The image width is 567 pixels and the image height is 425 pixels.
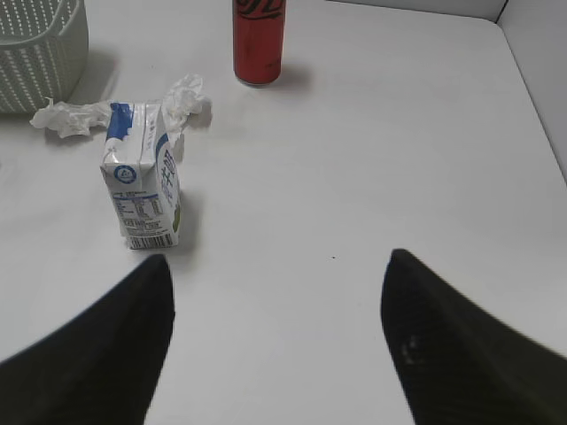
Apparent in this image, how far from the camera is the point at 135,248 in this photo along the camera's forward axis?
359mm

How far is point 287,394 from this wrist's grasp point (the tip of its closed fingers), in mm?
212

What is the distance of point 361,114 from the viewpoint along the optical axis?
1.634ft

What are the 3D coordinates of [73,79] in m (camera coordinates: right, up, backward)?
(-0.227, 0.125, -0.468)

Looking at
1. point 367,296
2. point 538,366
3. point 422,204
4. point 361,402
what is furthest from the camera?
point 422,204

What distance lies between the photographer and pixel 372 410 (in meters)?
0.300

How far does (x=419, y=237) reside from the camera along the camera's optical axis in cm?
39.6

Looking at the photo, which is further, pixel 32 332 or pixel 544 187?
pixel 544 187

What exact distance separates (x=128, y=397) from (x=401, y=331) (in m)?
0.063

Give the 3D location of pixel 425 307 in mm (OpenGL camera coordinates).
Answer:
(30, -24, -92)

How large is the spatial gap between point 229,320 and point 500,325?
27.1 cm

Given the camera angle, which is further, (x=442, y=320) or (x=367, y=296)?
(x=367, y=296)

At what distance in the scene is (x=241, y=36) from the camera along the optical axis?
0.468m

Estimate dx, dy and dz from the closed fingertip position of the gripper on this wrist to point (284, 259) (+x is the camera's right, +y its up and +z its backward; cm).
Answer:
(0.1, -2.9, -24.8)

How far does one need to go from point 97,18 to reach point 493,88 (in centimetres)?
51.8

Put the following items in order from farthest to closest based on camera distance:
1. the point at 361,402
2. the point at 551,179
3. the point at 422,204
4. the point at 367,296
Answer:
the point at 551,179 > the point at 422,204 > the point at 367,296 > the point at 361,402

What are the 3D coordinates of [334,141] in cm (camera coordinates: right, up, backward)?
(5.3, 5.9, -46.6)

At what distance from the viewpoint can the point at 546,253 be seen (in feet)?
1.299

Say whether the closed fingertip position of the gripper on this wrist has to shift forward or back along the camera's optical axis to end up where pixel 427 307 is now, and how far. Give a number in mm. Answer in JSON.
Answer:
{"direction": "back", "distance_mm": 29}

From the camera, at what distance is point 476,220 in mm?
413

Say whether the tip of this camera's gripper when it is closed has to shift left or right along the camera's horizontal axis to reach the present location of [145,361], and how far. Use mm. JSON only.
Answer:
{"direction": "left", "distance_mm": 30}

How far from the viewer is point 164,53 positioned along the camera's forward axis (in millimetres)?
538

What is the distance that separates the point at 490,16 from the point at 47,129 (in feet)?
2.044

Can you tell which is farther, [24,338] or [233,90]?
[233,90]

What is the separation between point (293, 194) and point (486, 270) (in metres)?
0.183

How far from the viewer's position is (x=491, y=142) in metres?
0.486

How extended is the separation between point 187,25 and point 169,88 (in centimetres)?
13.3
